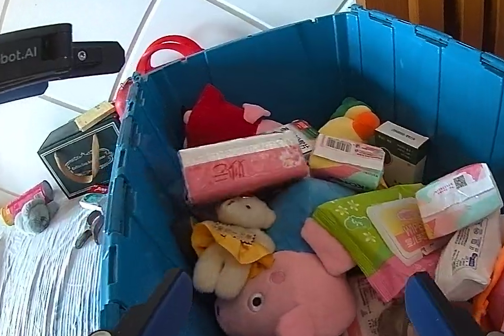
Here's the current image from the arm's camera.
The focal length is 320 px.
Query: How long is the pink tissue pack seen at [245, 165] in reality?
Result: 11.5 centimetres.
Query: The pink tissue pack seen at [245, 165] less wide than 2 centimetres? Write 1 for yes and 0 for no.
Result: 0
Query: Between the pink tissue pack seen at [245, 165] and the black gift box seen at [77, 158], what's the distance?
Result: 65.9 centimetres.
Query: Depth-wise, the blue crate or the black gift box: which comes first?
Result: The blue crate.
